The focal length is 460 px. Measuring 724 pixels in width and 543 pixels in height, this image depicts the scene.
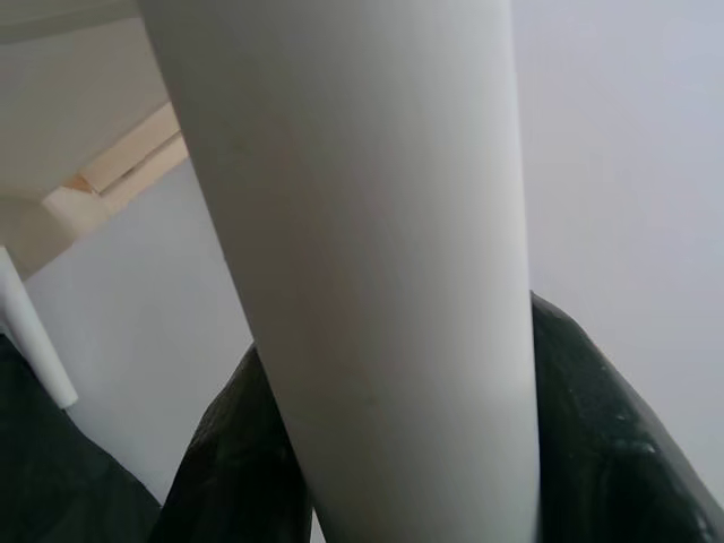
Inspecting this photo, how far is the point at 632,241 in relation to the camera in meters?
0.405

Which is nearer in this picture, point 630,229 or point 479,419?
point 479,419

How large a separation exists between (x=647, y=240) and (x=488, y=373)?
42.3cm

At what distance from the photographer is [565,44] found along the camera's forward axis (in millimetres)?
402

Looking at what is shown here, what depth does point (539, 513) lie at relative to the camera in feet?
0.208

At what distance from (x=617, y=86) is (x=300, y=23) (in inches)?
17.46

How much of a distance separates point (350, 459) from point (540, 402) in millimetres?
28

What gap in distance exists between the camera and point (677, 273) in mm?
404

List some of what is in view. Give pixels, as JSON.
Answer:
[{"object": "thick white leg", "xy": [373, 272]}]

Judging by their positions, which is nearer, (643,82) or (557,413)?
(557,413)

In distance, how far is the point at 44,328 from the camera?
0.528 meters

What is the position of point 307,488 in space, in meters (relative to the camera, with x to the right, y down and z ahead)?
(-0.008, 0.032, 0.066)

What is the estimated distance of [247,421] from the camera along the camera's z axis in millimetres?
63

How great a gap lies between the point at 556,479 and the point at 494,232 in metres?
0.034

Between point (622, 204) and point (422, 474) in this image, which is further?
point (622, 204)

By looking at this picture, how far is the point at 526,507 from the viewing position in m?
0.062

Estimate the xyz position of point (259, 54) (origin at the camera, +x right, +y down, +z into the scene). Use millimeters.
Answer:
(-11, -23, 49)

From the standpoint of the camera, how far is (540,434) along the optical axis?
0.211 feet
